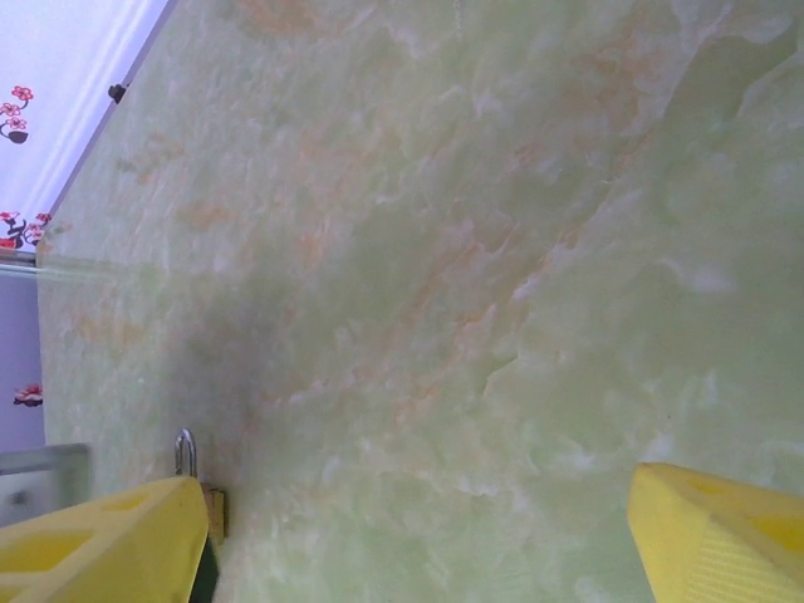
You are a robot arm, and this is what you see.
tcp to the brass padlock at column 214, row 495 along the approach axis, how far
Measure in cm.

20.0

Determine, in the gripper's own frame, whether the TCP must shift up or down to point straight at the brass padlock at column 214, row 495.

down

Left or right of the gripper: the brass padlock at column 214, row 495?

left

